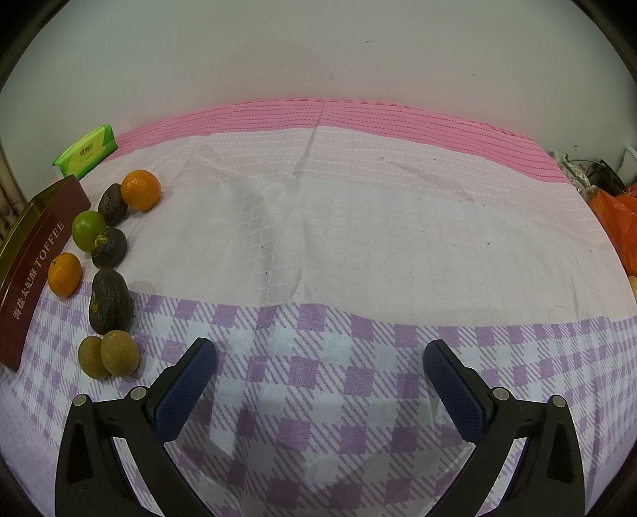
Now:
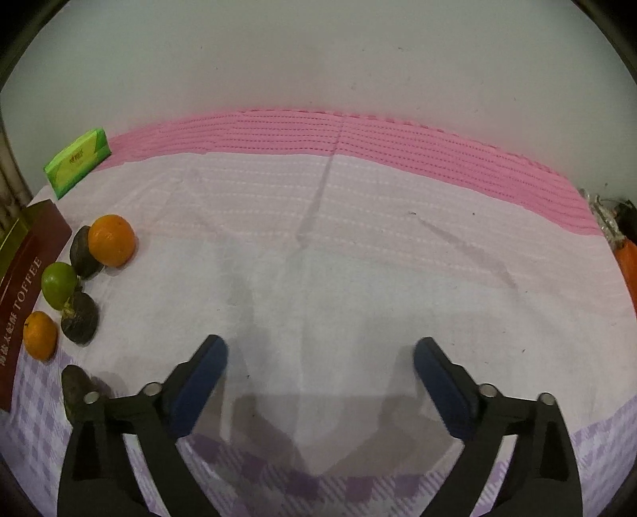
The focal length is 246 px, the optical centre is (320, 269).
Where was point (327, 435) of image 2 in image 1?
[327, 288]
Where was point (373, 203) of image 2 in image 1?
[350, 153]
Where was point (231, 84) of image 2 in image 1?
[226, 82]
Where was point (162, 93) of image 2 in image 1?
[163, 93]
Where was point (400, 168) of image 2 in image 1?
[372, 132]
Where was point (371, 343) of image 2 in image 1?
[355, 227]
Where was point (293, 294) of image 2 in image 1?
[293, 202]
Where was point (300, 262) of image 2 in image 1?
[297, 186]
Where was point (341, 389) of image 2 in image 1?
[335, 255]
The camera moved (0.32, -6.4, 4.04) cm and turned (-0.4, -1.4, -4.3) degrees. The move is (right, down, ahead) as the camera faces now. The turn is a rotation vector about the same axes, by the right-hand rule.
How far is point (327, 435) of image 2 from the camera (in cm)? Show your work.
Match in image 1: (327, 288)
Lens distortion: too large to triangulate
Depth ≈ 9.0 cm
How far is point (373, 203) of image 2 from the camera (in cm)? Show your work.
Match in image 1: (350, 153)
Lens distortion: too large to triangulate
Depth ≈ 18.3 cm
